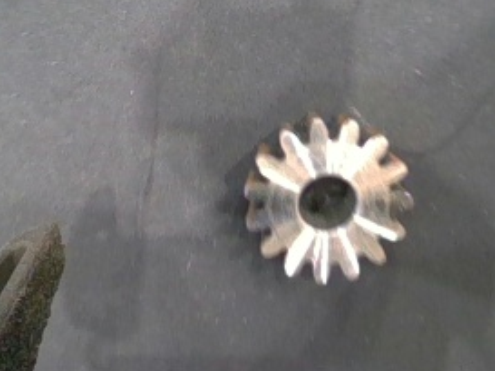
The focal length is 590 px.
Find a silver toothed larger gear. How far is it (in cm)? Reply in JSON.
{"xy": [325, 192], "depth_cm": 15.3}
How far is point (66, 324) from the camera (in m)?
0.193
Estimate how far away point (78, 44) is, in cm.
16.5
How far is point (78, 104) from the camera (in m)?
0.170
